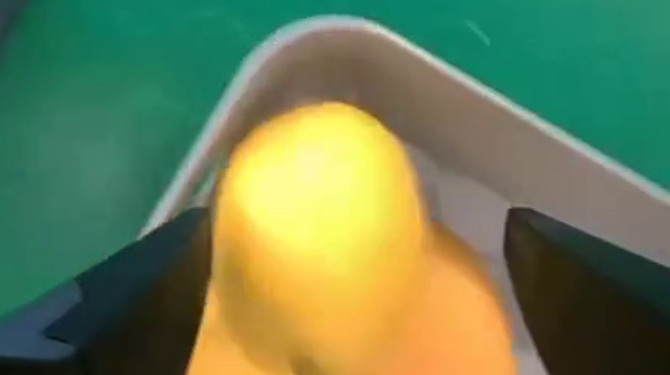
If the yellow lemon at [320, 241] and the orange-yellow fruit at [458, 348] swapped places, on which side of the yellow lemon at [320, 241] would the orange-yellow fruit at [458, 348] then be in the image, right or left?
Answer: Left.
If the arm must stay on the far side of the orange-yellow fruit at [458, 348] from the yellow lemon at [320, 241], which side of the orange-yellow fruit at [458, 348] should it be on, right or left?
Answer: Right.
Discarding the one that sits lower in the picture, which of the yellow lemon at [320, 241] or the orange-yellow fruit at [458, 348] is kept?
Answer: The yellow lemon.
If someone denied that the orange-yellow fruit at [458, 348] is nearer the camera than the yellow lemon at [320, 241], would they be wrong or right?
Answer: Right.
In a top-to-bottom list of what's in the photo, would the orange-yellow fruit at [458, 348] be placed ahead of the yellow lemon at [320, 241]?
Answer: No.
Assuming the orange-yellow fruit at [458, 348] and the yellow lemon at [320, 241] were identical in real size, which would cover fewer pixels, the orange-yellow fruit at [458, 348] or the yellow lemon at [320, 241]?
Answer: The orange-yellow fruit.
